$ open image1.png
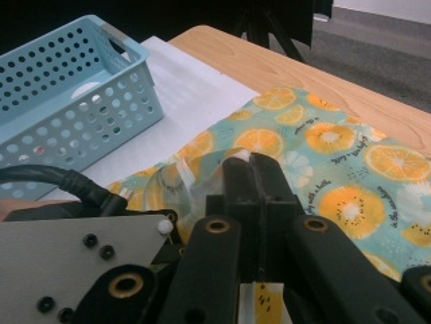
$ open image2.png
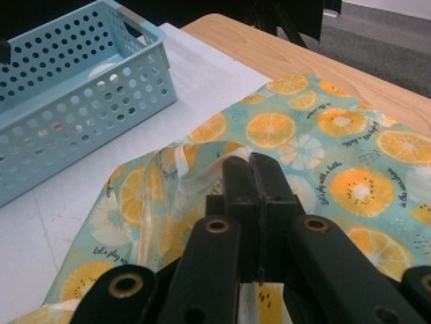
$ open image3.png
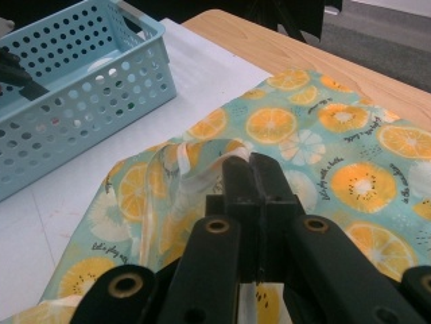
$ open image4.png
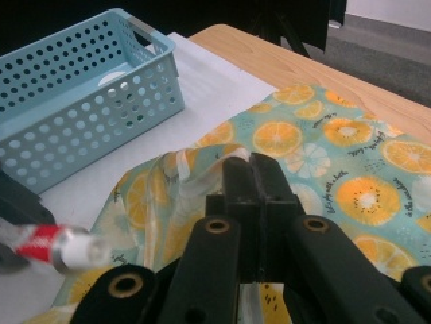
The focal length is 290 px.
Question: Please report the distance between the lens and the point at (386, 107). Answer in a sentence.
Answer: The point at (386, 107) lies at roughly 0.332 metres from the camera.

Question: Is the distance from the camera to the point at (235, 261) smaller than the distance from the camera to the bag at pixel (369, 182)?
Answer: Yes.

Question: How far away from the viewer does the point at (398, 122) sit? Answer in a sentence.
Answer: In camera coordinates, the point at (398, 122) has a depth of 0.314 metres.

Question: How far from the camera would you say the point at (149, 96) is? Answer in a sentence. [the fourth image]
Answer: The distance from the camera to the point at (149, 96) comes out to 0.333 metres.

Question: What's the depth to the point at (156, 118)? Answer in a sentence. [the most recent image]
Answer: The distance from the camera to the point at (156, 118) is 0.356 metres.

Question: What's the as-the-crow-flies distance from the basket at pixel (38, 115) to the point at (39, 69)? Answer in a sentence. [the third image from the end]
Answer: The real-world distance between the basket at pixel (38, 115) and the point at (39, 69) is approximately 0.202 metres.

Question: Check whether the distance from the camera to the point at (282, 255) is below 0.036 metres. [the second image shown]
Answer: No.

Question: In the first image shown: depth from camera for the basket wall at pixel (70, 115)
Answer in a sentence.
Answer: The camera is separated from the basket wall at pixel (70, 115) by 0.289 metres.

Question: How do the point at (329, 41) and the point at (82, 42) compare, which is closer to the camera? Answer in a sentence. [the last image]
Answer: Looking at the point at (329, 41) and the point at (82, 42), what sits nearer the lens is the point at (82, 42).

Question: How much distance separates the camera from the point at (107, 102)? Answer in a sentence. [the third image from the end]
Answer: From where the picture was taken, the point at (107, 102) is about 0.312 metres away.

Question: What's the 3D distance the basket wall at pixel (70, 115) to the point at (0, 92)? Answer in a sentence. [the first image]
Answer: Going straight from the basket wall at pixel (70, 115) to the point at (0, 92) covers 0.209 metres.

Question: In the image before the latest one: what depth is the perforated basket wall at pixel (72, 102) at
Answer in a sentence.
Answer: The distance from the camera to the perforated basket wall at pixel (72, 102) is 0.291 metres.

